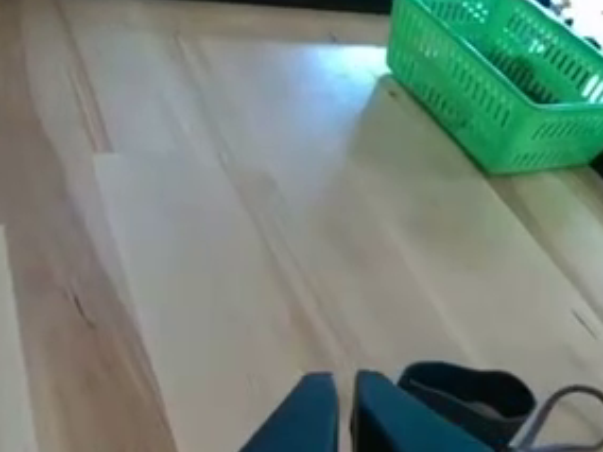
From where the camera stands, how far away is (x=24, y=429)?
21.8 centimetres

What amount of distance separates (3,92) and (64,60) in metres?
0.05

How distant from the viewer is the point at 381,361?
0.28m

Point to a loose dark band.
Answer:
(497,406)

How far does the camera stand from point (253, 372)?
0.855 feet

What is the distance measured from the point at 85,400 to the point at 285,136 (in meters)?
0.20

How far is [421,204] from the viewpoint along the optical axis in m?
0.38

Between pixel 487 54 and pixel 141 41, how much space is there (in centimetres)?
25.1

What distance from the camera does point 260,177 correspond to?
0.36 metres

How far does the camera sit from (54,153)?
0.33 m

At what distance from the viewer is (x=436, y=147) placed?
42.7 centimetres

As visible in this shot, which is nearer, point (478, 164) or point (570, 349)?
point (570, 349)

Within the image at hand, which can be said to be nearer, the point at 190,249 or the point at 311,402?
the point at 311,402

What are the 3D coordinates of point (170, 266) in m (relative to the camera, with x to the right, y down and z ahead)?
(-0.056, 0.018, 0.293)

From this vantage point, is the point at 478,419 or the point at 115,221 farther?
the point at 115,221

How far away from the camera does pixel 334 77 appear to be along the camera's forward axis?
46.0 cm

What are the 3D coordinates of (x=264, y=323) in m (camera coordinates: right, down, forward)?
(-0.015, 0.040, 0.281)

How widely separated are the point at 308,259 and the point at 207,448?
0.11m
